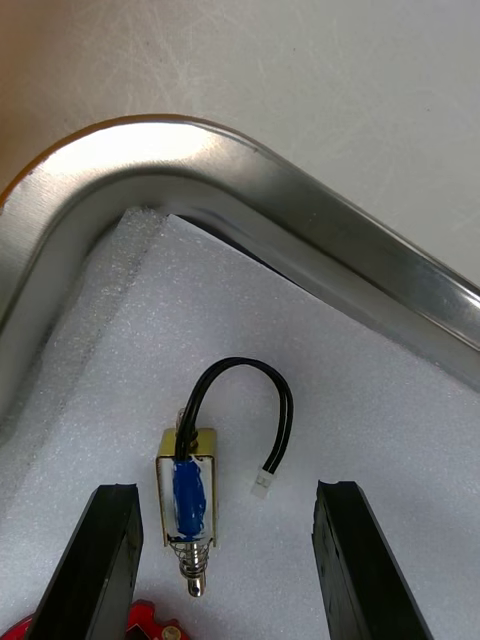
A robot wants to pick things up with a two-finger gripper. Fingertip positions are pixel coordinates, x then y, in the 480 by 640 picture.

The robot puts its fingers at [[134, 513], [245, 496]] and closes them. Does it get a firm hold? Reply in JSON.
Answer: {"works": true}

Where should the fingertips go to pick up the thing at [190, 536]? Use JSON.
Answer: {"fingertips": [[124, 494], [252, 487]]}

